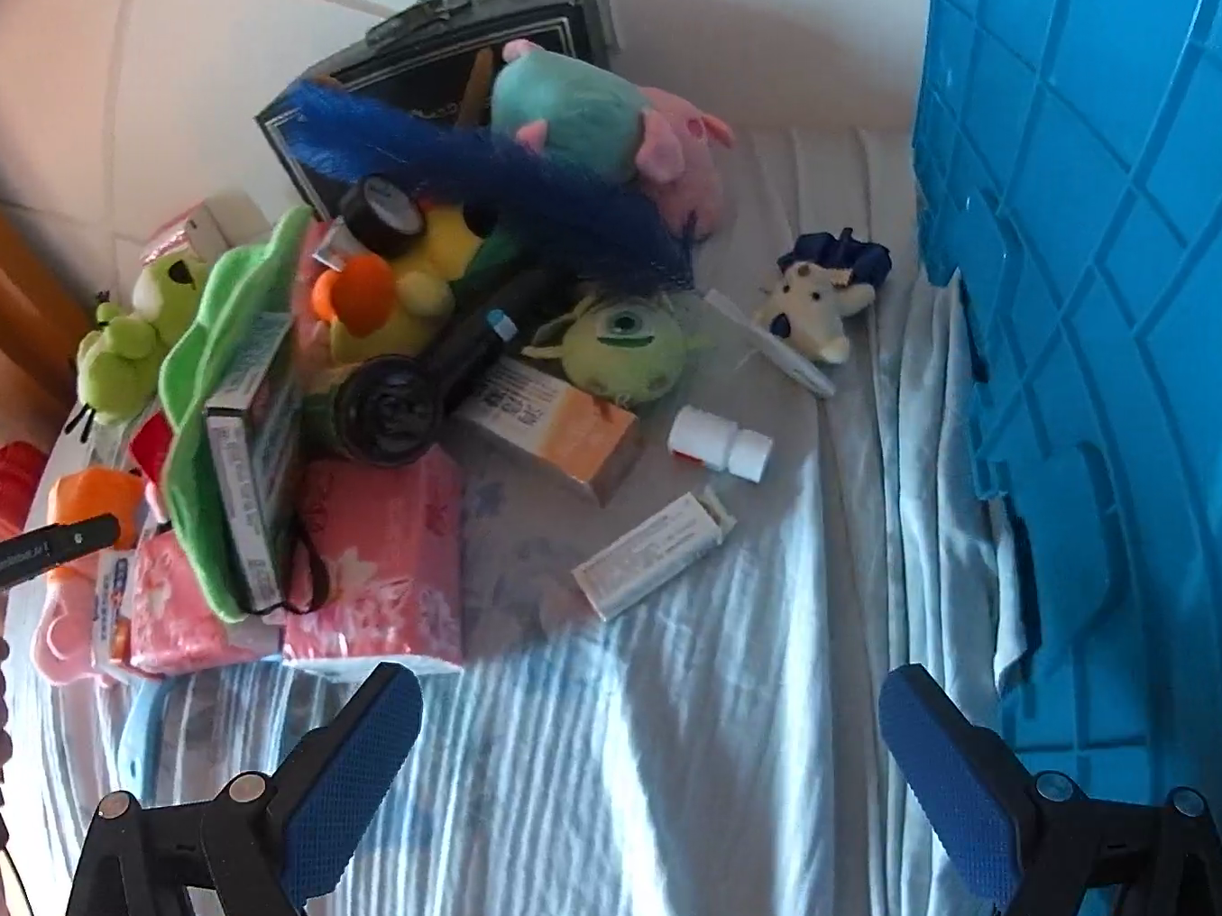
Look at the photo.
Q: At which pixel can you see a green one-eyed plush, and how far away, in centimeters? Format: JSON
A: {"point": [627, 346], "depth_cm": 27}
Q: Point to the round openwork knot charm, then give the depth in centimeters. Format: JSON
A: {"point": null, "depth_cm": null}
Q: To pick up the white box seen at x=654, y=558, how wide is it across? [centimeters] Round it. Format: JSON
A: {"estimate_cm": 3}
